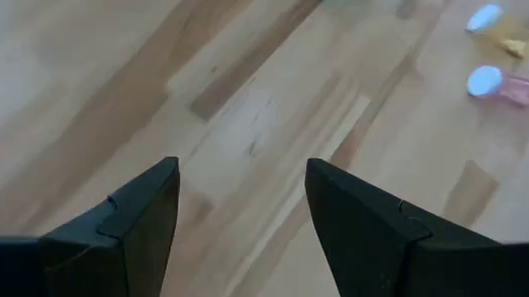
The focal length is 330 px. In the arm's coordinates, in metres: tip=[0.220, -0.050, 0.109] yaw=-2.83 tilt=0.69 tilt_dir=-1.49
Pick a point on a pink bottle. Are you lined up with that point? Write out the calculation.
Pink bottle: at (491, 82)
Going straight down, the gripper lands at: (200, 201)
Offset right in the image ≈ 0.244 m
Offset up in the image ≈ 0.097 m
Image right, in the arm's axes = (cos(yaw), sin(yaw)) = (cos(-2.83), sin(-2.83)) = (-0.952, -0.307)
Image up, in the arm's axes = (-sin(yaw), cos(yaw)) = (0.307, -0.952)
Move = offset right * image right + offset up * image up = 0.244 * (-0.952, -0.307) + 0.097 * (0.307, -0.952) = (-0.203, -0.167) m
Goal = tip + move = (0.220, -0.050) + (-0.203, -0.167) = (0.017, -0.217) m
Length of the move = sqrt((-0.203)^2 + (-0.167)^2) = 0.263 m
Lined up (within 0.02 m)? 0.263 >= 0.02, so no
